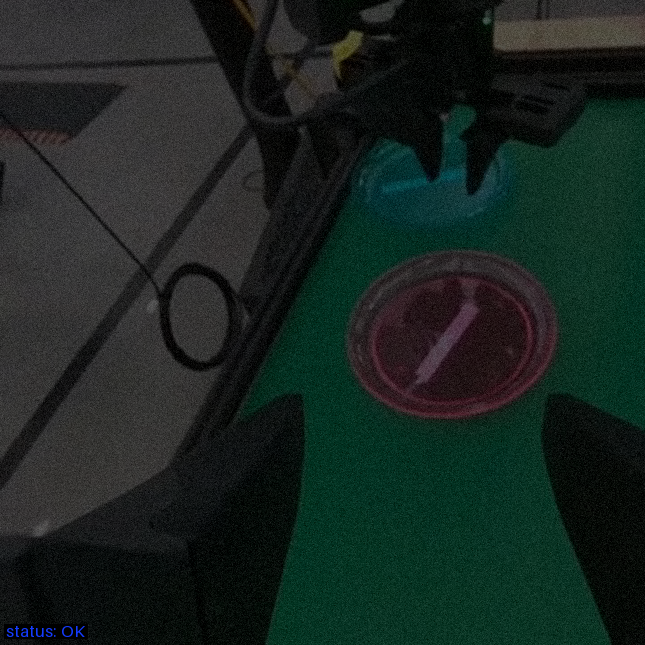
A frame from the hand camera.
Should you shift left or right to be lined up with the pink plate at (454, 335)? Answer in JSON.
{"answer": "right"}
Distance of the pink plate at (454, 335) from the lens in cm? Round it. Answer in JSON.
{"answer_cm": 44}
